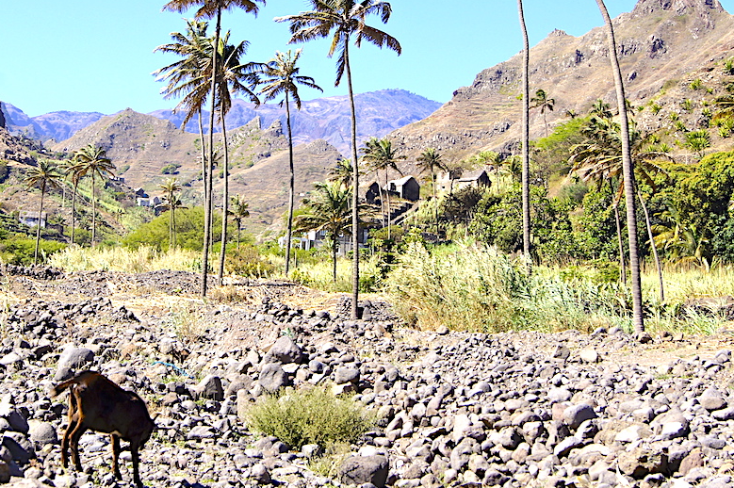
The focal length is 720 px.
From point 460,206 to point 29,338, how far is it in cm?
4715

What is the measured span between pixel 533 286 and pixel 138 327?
311 inches

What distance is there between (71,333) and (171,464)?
7.25m

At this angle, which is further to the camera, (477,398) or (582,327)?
(582,327)

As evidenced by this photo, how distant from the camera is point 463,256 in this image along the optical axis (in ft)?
48.8

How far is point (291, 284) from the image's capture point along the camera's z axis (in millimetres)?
28014

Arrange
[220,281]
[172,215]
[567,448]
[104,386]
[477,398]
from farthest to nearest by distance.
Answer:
[172,215] > [220,281] > [477,398] > [567,448] > [104,386]

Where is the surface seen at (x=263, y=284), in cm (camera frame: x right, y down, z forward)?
(-392, 153, 2706)

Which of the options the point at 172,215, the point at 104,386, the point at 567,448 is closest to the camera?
the point at 104,386

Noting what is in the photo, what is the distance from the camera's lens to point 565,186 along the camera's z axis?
52.7 metres

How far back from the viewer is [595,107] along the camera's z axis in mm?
64750

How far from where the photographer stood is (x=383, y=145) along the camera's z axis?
60.8m

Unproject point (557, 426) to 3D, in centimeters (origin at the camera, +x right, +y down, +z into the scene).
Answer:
(180, 173, 717)

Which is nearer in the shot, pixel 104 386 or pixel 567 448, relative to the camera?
pixel 104 386

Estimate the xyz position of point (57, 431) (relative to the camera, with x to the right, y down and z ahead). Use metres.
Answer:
(-2.72, 1.64, 6.25)

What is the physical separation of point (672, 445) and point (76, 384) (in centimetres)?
468

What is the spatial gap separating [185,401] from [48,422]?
2.08 m

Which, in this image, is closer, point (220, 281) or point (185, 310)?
point (185, 310)

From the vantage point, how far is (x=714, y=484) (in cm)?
551

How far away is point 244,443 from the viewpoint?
24.3 feet

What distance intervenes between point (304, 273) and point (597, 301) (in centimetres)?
1722

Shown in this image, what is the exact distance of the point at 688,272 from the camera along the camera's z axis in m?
27.4

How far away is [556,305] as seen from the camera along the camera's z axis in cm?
1421
